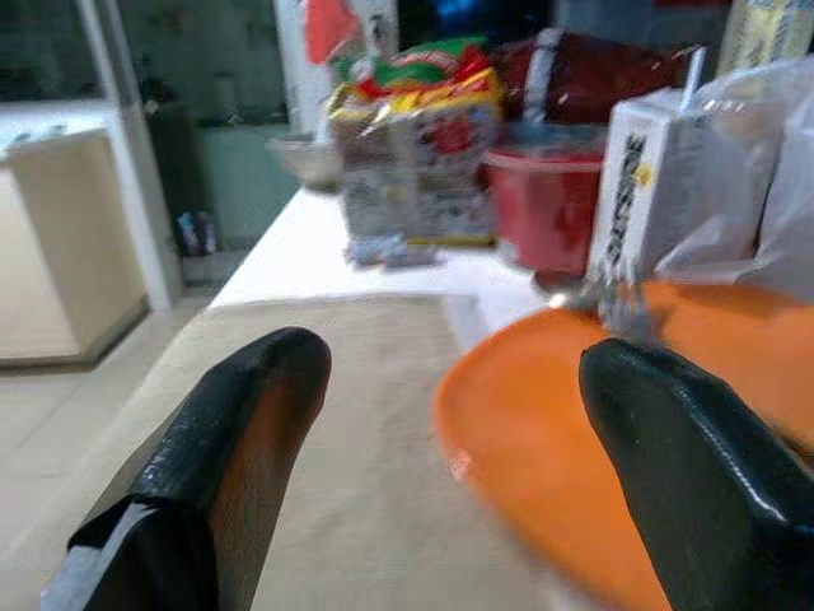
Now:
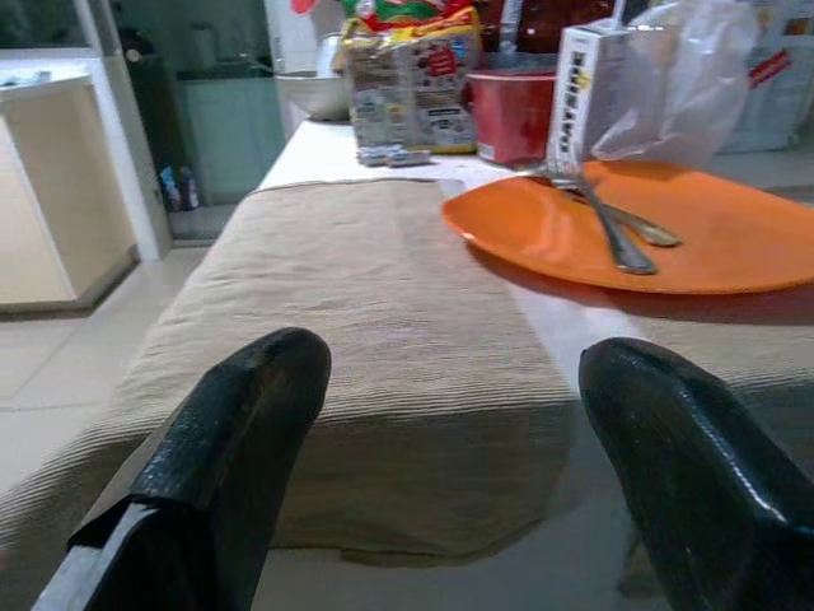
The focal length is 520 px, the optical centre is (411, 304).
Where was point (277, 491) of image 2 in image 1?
on the gripper
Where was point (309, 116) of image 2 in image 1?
[306, 184]
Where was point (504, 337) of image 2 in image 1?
out of view
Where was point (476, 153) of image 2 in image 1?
[495, 246]
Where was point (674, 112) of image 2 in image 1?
[779, 226]
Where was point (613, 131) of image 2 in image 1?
[688, 245]
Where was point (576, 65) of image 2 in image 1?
[632, 152]
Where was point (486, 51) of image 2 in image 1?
[506, 121]
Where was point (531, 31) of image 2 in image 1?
[562, 97]
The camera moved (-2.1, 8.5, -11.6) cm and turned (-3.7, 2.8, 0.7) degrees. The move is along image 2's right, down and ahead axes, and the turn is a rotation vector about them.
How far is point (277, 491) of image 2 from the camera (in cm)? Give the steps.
Same point in image 1: it moves with the camera, so can't triangulate
Estimated depth ~ 8.2 cm
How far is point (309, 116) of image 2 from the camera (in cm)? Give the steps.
Same point in image 1: (306, 184)
Lens distortion: small
Corrected for the turn = (306, 184) rotated by (3.7, -2.8, -0.7) degrees = (275, 148)
Parallax in x = 275 - 309 = -34 px
Pixels from centre = 275 - 411 = -136 px
Depth = (focal length * move right - pixels from centre * move ahead) / parallax = (520 * (-2.1) - (-136) * (-11.6)) / (-34) = (-1092 - 1577.6) / (-34) = -2669.6 / (-34) = 78.5 cm
